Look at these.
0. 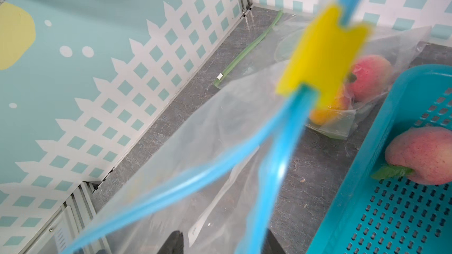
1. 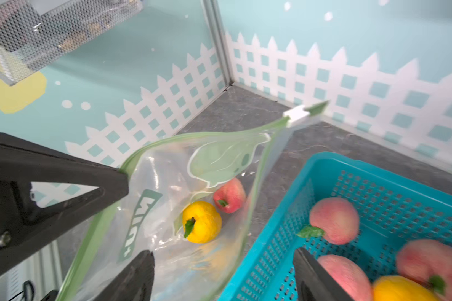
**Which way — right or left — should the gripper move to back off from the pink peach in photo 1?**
Left

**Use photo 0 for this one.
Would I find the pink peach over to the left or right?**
Right

